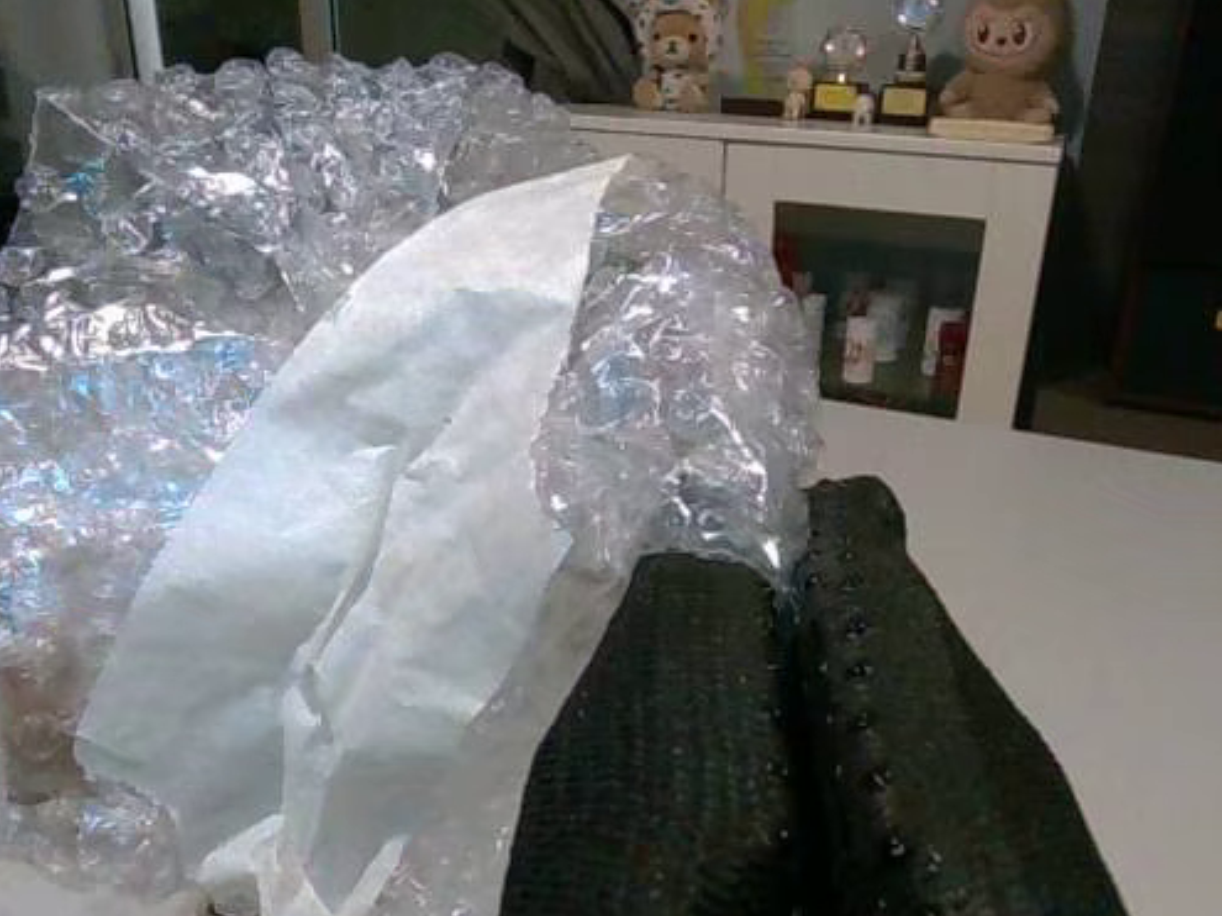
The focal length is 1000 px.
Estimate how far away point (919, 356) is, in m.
1.176
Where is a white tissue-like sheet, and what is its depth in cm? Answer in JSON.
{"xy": [339, 598], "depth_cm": 10.9}
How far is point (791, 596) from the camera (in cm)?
8.3
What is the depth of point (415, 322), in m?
0.108
